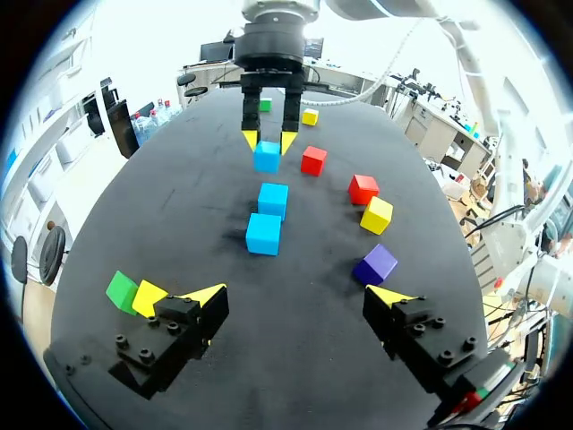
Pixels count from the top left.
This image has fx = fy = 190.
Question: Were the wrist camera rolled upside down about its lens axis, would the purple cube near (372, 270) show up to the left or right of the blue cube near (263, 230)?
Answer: left

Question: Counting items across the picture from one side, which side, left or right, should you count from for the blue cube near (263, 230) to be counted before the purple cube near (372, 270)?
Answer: left

